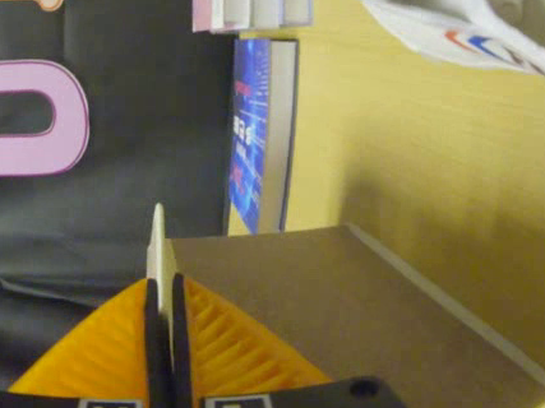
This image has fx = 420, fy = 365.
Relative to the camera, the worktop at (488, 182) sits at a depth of 21.3 cm.
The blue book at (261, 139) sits 49.8 cm from the camera.
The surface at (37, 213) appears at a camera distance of 84.5 cm.
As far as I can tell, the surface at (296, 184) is 49.6 cm from the camera.
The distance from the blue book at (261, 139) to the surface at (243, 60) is 14.6 cm.
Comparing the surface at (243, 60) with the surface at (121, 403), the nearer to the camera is the surface at (121, 403).
